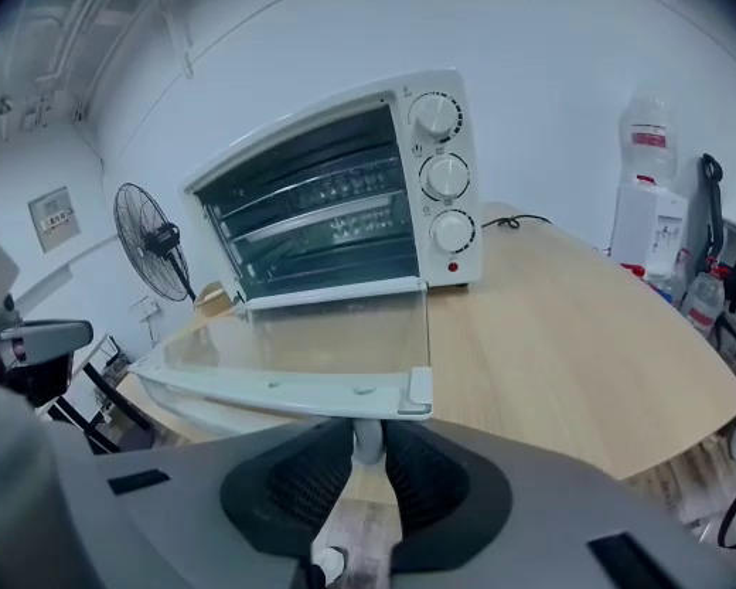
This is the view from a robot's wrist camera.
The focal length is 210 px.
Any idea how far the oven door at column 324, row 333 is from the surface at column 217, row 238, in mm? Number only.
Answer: 256
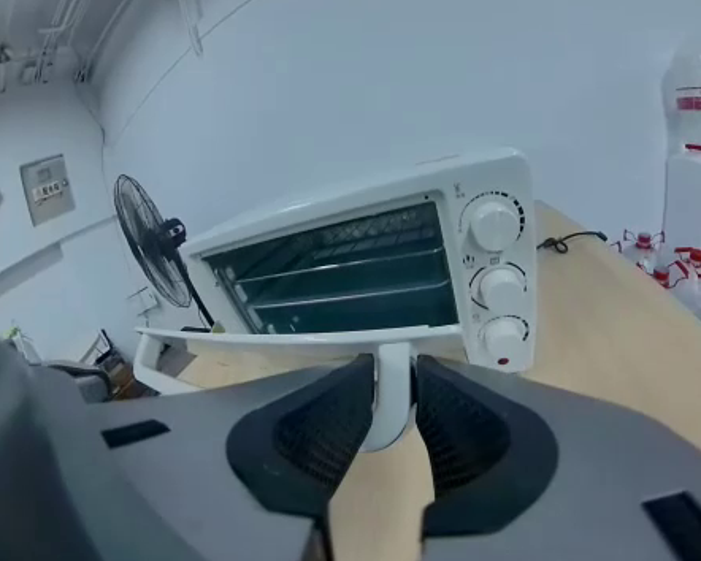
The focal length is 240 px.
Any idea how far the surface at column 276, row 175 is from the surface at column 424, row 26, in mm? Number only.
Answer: 1009
